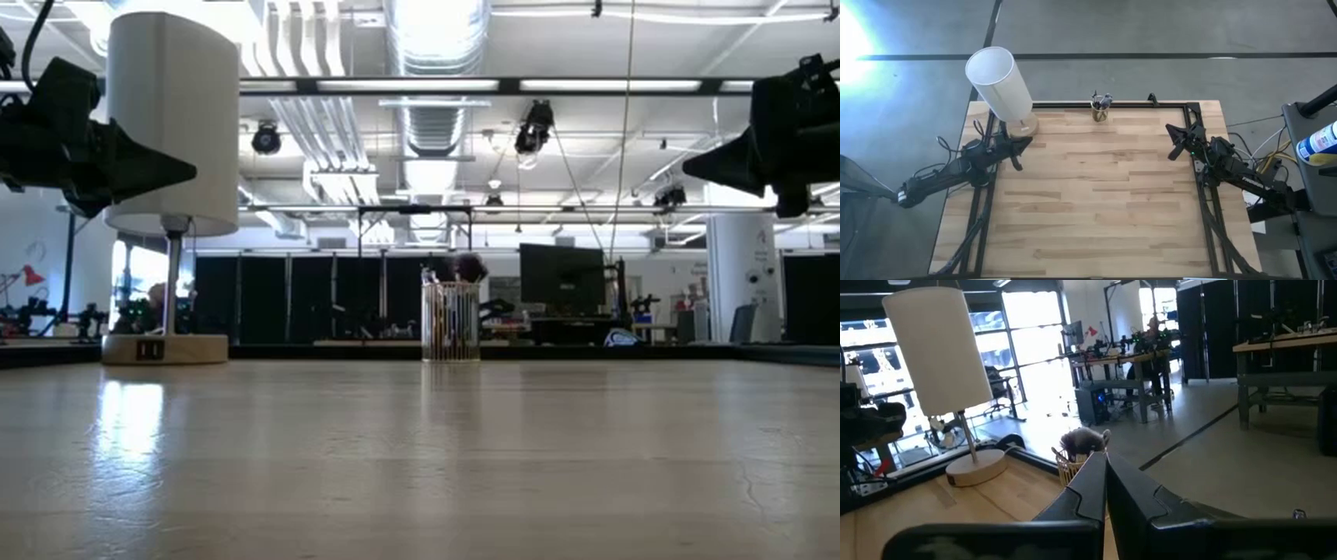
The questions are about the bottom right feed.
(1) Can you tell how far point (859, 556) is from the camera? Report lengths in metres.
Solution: About 0.42 metres
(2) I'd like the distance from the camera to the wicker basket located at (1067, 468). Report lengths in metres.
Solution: About 0.40 metres
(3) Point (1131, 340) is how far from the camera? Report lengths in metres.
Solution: About 3.62 metres
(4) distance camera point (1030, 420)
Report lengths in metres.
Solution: About 4.51 metres
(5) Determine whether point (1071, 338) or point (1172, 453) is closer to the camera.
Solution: Point (1172, 453)
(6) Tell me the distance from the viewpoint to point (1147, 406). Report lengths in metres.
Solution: About 3.53 metres
